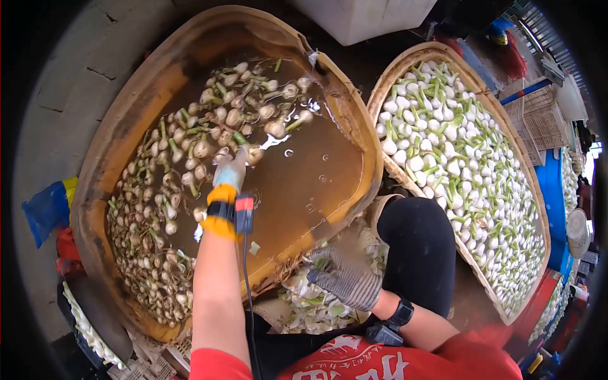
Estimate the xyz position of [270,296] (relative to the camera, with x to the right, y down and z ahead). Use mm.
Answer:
(-126, 306, 574)

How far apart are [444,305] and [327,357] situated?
253 mm

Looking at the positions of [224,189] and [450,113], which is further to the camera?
[450,113]

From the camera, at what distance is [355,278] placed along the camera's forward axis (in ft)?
0.86

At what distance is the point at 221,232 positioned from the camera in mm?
308

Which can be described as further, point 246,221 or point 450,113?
point 450,113

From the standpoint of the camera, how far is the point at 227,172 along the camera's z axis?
37.6 cm

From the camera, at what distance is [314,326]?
0.65m

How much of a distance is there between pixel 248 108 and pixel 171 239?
1.581 feet

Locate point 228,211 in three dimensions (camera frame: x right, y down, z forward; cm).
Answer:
(-14.5, 1.8, 33.2)

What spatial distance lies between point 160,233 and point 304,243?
0.50m

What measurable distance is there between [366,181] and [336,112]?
0.19 metres

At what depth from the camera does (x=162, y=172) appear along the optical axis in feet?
1.66

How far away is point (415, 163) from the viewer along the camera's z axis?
0.51 metres

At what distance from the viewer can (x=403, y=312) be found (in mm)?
250

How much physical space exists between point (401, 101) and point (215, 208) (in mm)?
583

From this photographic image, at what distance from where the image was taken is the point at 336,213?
0.49m

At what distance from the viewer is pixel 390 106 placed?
0.50 m

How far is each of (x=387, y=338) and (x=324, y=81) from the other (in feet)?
1.93

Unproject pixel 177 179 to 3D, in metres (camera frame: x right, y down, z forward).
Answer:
(-0.421, -0.069, 0.516)
